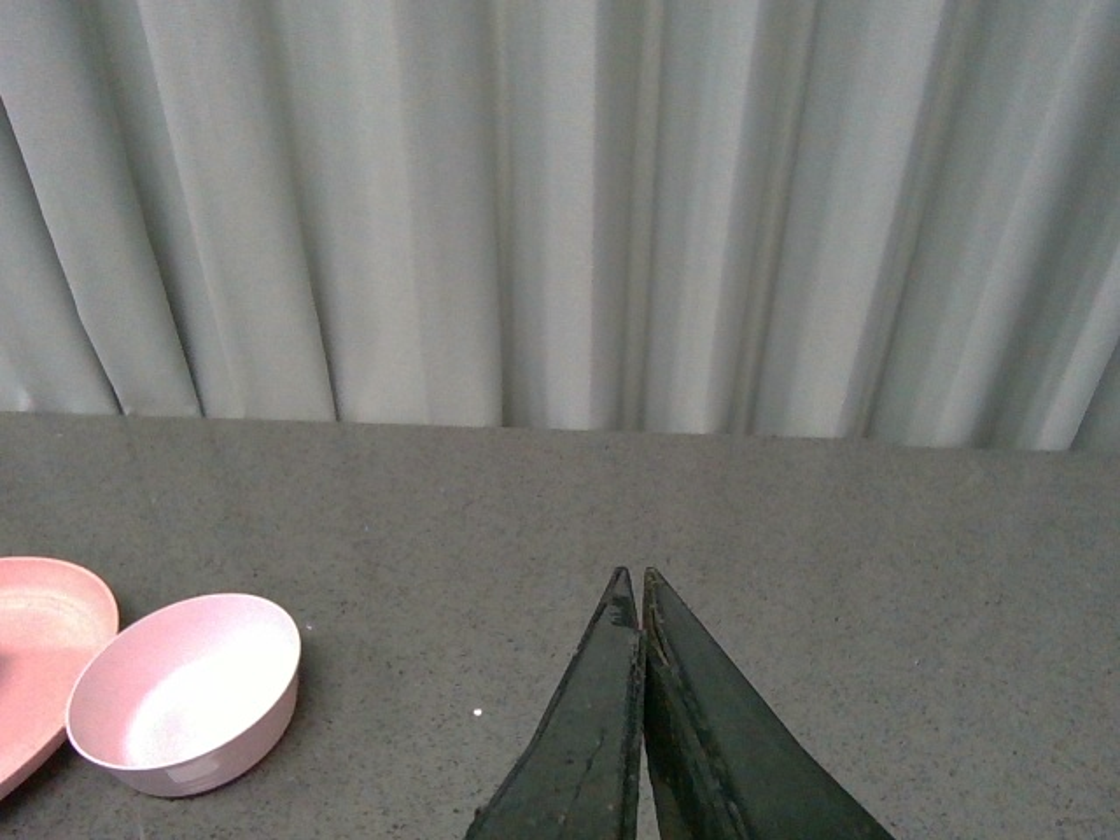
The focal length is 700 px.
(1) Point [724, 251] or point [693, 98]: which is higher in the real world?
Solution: Point [693, 98]
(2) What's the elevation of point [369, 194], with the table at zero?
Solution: Around 9.5 inches
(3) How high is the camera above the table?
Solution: Around 14.1 inches
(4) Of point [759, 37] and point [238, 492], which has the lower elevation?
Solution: Point [238, 492]
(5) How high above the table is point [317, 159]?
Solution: Around 10.6 inches
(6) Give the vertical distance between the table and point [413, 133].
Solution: Around 11.5 inches
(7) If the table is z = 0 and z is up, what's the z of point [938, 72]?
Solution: Around 13.5 inches
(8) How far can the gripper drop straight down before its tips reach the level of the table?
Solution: Around 11.4 inches
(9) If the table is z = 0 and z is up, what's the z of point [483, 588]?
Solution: Around 0.0 inches
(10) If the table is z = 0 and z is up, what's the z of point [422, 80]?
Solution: Around 13.1 inches
